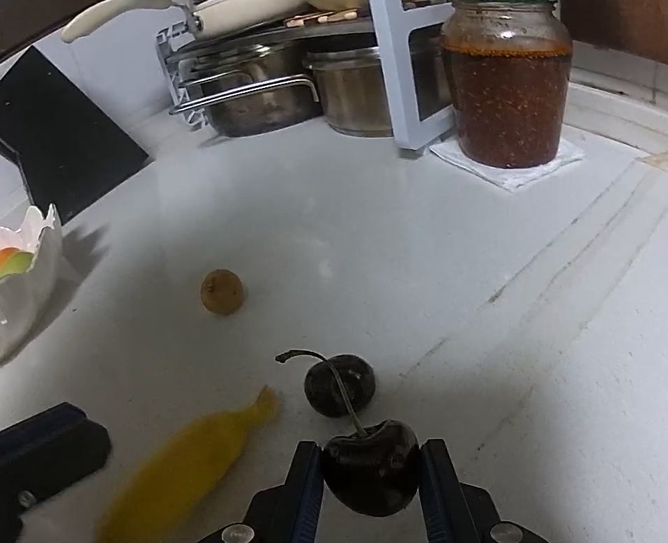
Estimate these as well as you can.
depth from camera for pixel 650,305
18.7 cm
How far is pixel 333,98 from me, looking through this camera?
41.0 cm
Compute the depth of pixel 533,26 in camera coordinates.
24.2 cm
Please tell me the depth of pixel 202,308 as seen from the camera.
26.4 cm
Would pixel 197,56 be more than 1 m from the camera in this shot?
no
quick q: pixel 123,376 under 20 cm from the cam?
no
